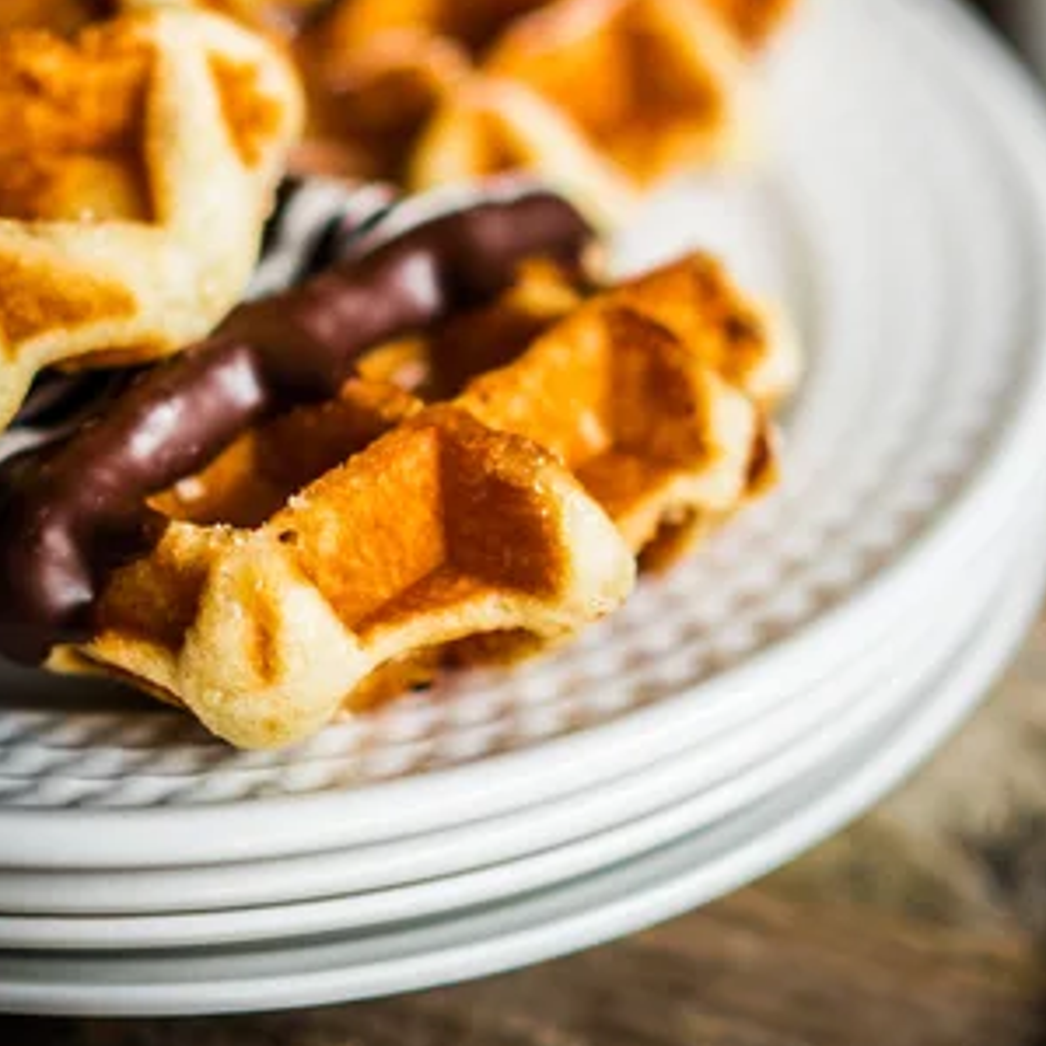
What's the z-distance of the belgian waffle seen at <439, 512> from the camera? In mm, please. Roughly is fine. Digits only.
363
